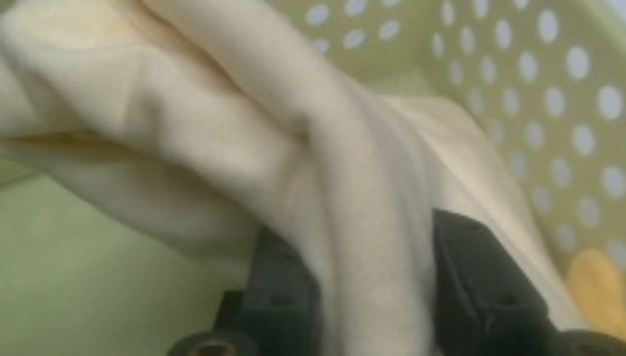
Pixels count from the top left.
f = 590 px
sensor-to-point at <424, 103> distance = 22 centimeters
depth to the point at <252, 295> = 8 centimeters
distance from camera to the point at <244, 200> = 9 centimeters
